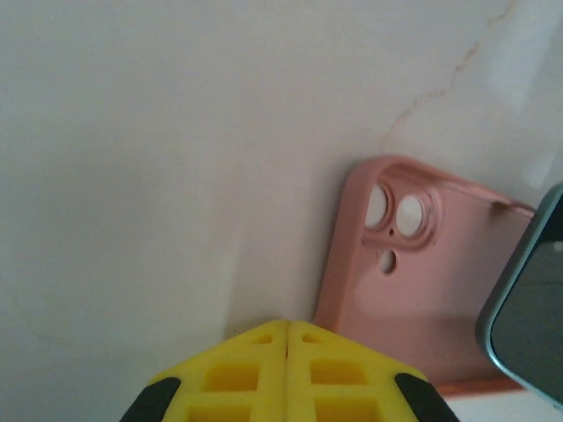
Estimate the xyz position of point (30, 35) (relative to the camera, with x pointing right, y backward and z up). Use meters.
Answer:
(-0.049, -0.067, 0.034)

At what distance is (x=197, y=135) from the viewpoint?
0.08 meters

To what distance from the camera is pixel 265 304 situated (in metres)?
0.09

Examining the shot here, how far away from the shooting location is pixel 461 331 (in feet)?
0.45

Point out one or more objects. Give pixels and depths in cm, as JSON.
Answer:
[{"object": "phone", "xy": [528, 300], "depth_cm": 11.2}, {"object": "pink case", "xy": [422, 291], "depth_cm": 12.4}]

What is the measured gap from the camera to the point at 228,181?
8.8cm

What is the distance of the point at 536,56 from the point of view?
153mm

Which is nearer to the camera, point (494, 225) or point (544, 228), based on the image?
point (544, 228)

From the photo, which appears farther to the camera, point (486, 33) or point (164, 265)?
point (486, 33)

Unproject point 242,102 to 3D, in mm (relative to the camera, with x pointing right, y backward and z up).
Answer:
(-10, -88, 28)

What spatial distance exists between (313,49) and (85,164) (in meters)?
0.07

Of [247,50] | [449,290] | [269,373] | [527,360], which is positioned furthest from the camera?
[449,290]

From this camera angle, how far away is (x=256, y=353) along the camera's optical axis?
0.07 metres

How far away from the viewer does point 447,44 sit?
124 millimetres

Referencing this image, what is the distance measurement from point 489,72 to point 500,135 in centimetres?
2.6

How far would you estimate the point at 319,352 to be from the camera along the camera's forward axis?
0.07 metres

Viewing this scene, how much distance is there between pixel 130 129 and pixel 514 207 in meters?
0.15

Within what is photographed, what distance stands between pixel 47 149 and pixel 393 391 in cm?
8.0
